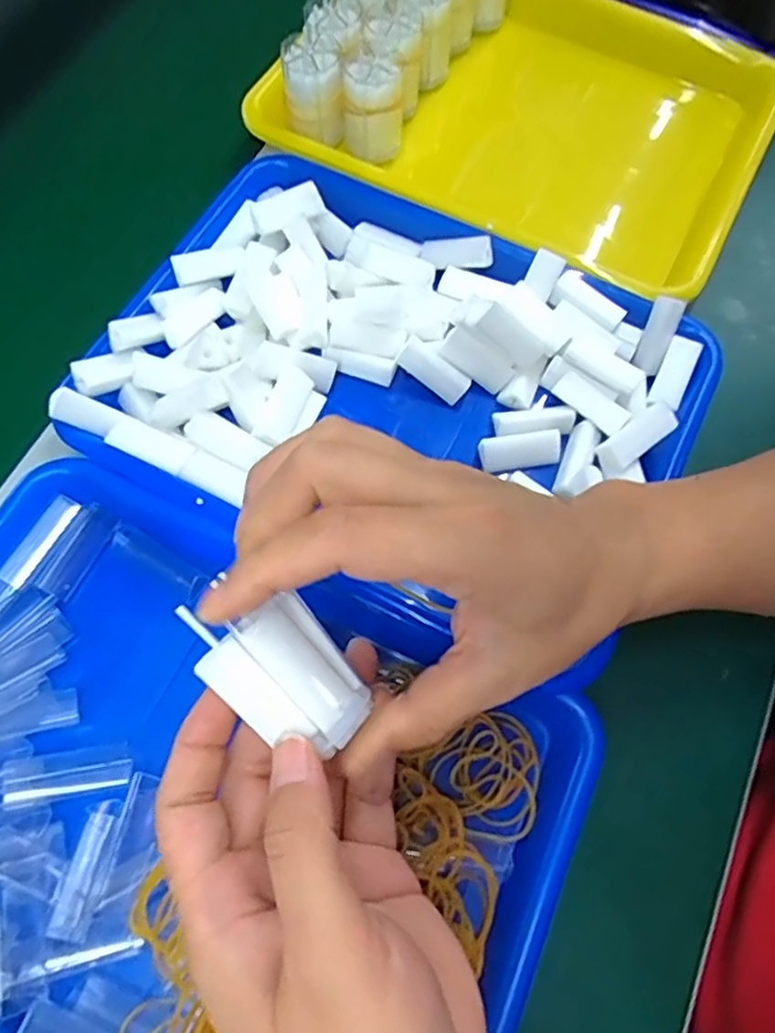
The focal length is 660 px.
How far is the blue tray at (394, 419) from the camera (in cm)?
39.2
